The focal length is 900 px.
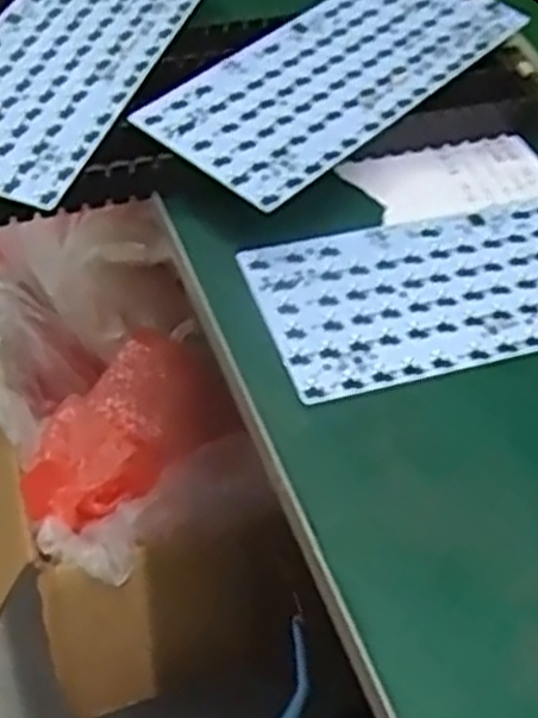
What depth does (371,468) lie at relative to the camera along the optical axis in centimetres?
48.8

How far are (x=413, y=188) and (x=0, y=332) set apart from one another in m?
0.529

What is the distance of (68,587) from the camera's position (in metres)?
0.820

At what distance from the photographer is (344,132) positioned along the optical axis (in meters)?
0.609

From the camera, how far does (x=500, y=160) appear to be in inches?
25.95

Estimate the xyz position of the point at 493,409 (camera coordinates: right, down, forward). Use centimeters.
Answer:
(12.7, 2.9, 52.0)

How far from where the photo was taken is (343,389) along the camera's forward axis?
51.4cm

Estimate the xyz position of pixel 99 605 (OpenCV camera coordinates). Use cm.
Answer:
(-16.1, 23.3, 84.0)

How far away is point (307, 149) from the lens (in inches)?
23.31

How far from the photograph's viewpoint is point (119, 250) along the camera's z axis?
943 mm

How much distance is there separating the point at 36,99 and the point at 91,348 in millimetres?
461

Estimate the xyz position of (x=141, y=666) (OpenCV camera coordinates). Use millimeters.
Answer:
(-126, 302, 873)

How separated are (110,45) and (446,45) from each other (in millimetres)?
246

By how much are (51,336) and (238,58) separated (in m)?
0.477

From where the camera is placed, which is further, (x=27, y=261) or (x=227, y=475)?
(x=27, y=261)

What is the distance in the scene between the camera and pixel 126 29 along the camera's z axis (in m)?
0.653

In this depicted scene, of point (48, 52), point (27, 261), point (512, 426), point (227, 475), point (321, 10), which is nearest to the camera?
point (512, 426)

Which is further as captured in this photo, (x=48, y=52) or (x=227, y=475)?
(x=227, y=475)

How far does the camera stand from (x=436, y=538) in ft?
1.536

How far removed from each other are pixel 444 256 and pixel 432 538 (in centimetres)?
20.1

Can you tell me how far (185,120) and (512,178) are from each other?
232 mm

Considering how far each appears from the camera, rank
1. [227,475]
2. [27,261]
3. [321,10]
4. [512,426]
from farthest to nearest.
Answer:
[27,261]
[227,475]
[321,10]
[512,426]

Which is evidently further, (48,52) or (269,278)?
(48,52)
